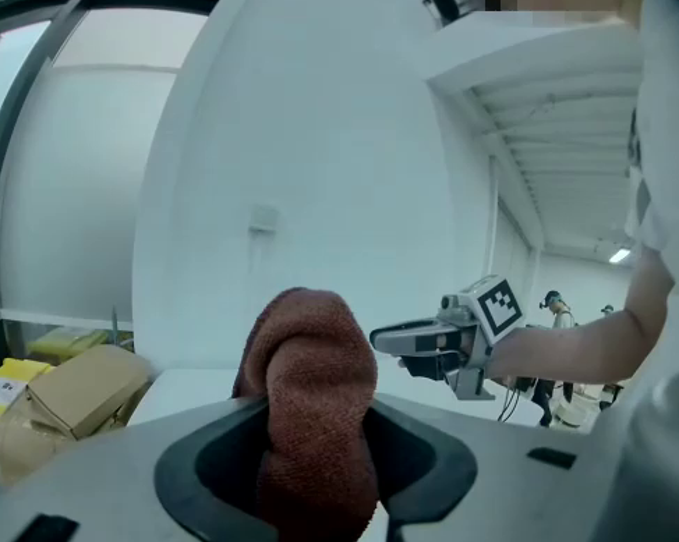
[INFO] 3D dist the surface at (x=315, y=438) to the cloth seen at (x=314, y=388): 2cm
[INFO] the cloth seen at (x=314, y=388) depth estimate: 8cm
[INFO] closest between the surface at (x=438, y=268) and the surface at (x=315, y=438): The surface at (x=315, y=438)
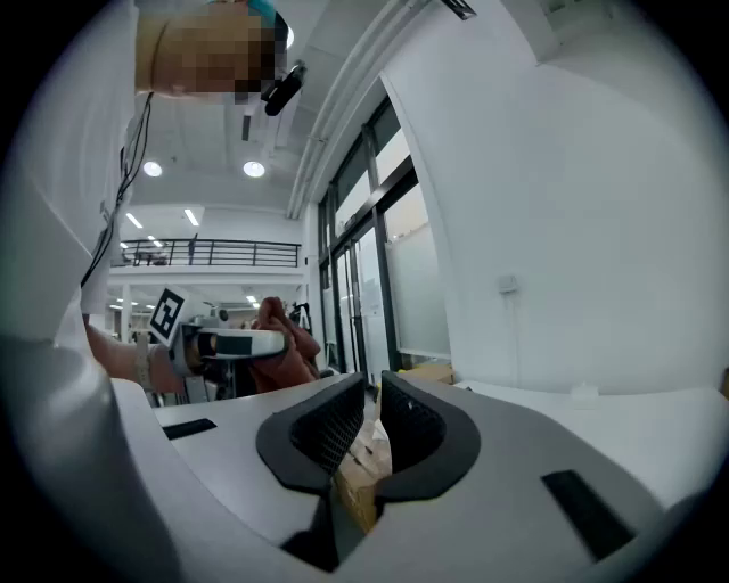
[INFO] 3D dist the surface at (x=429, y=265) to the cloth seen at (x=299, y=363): 149cm
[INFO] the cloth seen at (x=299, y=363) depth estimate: 18cm
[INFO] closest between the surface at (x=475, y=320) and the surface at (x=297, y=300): The surface at (x=475, y=320)
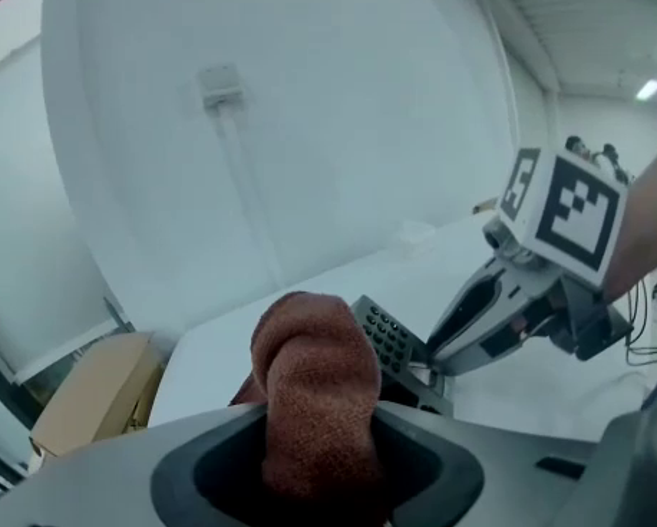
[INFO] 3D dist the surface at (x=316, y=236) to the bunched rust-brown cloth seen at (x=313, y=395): 51cm
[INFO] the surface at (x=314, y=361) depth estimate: 8cm
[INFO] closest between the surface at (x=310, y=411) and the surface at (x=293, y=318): The surface at (x=310, y=411)
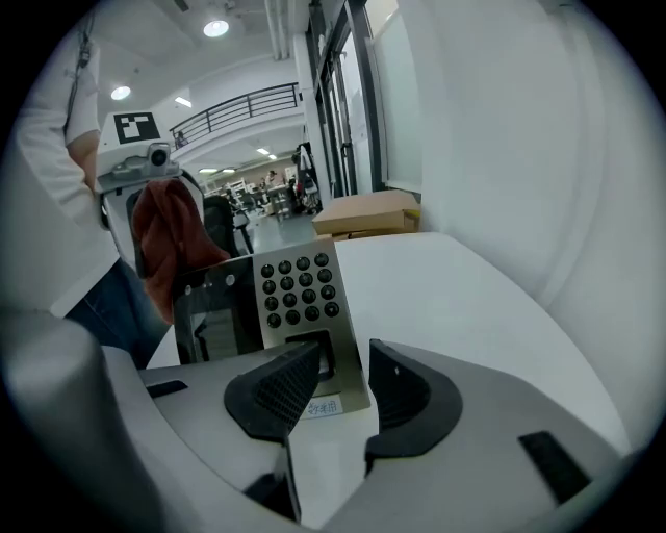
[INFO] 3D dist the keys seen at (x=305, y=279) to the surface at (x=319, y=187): 351cm
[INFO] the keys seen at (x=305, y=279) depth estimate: 12cm
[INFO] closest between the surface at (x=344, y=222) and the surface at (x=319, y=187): The surface at (x=344, y=222)
